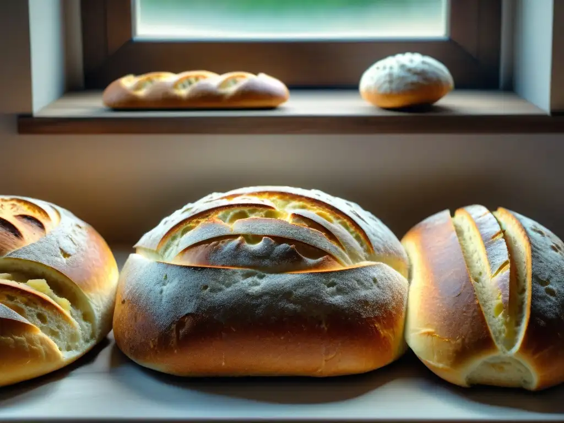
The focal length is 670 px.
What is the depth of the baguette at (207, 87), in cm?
120.9
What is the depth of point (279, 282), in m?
0.861
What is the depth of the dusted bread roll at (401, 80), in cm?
117.2
